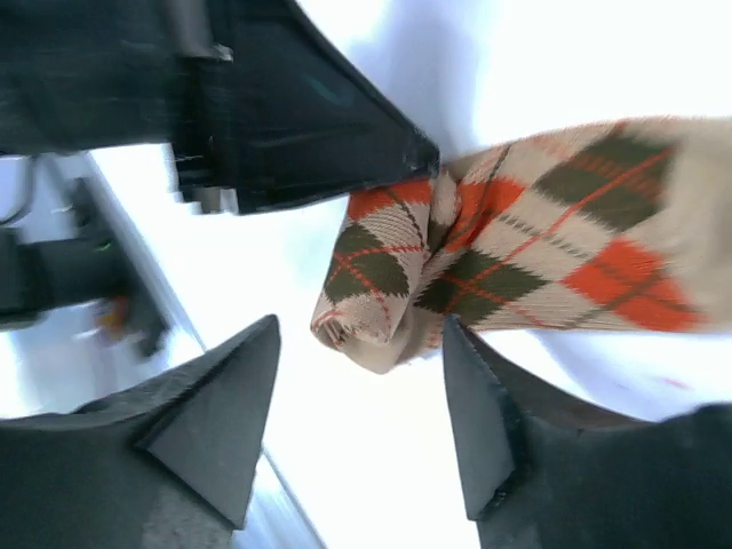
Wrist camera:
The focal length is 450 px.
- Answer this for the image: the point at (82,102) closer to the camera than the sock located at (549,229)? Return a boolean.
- true
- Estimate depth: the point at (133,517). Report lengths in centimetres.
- 6.6 cm
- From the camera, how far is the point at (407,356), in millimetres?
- 222 mm
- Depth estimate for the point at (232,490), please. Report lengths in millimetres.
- 103 mm
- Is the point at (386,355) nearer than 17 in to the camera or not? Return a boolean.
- true
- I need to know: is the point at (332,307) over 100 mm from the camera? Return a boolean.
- true
